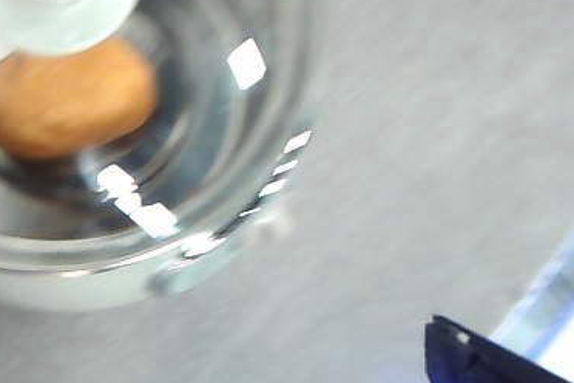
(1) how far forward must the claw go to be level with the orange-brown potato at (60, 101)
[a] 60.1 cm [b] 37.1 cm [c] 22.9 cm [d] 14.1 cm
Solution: [c]
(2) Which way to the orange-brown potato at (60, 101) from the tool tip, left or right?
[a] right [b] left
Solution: [b]
